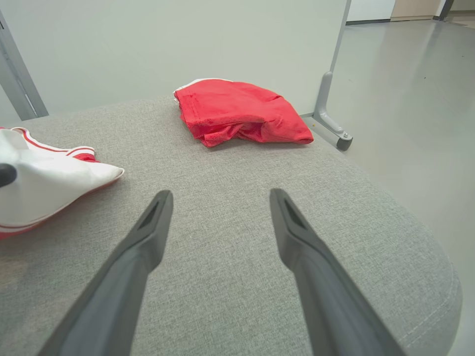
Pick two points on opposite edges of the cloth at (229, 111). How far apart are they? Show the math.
Actual size: about 14.9 cm
Edges: (181, 113), (294, 109)
Apparent size = sqrt((294 - 181)^2 + (113 - 109)^2) = 113 px
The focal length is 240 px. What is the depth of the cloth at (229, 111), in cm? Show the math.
Depth = focal length * actual size / apparent size = 240 * 14.9 / 113 = 31.6 cm
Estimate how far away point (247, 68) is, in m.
0.784
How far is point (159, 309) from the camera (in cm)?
16.8
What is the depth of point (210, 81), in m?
0.371
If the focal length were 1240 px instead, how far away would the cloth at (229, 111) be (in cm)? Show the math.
Depth = focal length * actual size / apparent size = 1240 * 14.9 / 113 = 163.5 cm
